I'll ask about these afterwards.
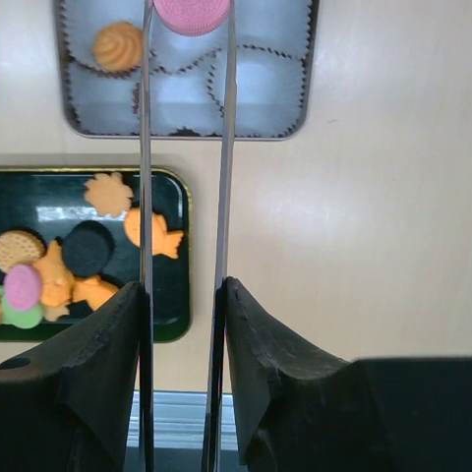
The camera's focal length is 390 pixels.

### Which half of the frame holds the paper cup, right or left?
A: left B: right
A

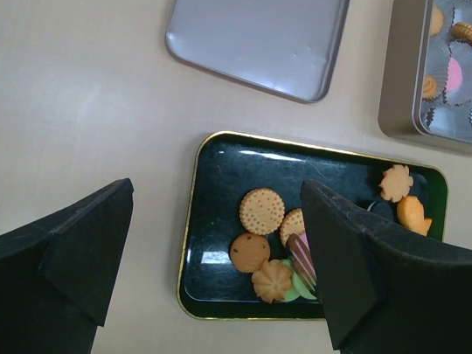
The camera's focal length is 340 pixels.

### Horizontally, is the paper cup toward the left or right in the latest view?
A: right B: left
A

